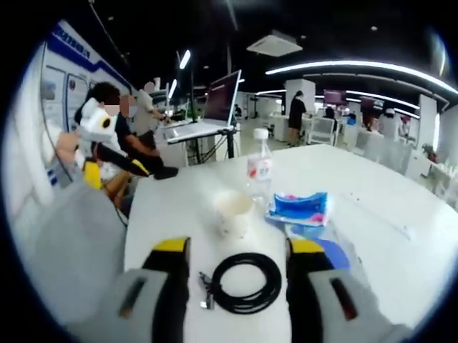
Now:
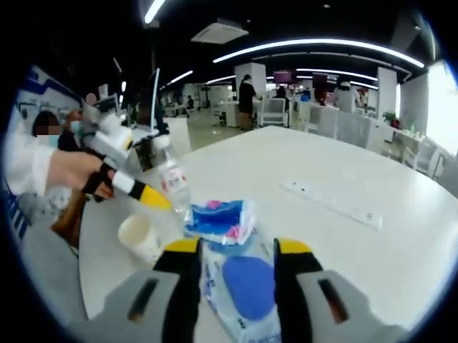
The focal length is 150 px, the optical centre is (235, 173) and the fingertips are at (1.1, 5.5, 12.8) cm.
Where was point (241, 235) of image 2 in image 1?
[324, 219]
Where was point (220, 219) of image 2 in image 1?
[302, 207]
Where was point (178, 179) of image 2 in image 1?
[268, 169]
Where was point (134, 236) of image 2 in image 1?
[235, 205]
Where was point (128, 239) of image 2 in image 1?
[227, 208]
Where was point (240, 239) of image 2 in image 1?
[324, 222]
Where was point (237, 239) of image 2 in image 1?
[322, 222]
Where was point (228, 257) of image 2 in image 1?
[308, 239]
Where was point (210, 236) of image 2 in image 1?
[292, 220]
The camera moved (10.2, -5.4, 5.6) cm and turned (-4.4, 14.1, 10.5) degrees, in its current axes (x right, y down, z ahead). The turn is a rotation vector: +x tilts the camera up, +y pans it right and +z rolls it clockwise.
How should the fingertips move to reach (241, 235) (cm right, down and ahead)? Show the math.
Same point in image 1: (324, 219)
Lens distortion: large, but it has little effect on this depth
Without the rotation = (324, 219) rotated by (4.4, -14.1, -10.5) degrees = (284, 191)
Disparity in y = 191 - 235 = -44 px
Pixels from centre = 191 - 173 = 18 px
Depth = (focal length * move down - pixels from centre * move ahead) / disparity = (150 * (-5.4) - 18 * 5.6) / (-44) = (-810 - 100.8) / (-44) = -910.8 / (-44) = 20.7 cm
Right of the camera ~ 0.8 cm
Down from the camera ~ 9.1 cm
From the fingertips = (right, down, depth) - fingertips = (0.8, 9.1, 20.7) - (1.1, 5.5, 12.8) = (-0.3, 3.6, 7.9) cm
Between the fingers? no
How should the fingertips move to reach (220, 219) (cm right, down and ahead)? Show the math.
Same point in image 1: (302, 207)
Lens distortion: too large to triangulate
Estimated depth ~ 25.4 cm
Right of the camera ~ -2.6 cm
Down from the camera ~ 8.0 cm
From the fingertips = (right, down, depth) - fingertips = (-2.6, 8.0, 25.4) - (1.1, 5.5, 12.8) = (-3.7, 2.5, 12.6) cm
Between the fingers? no
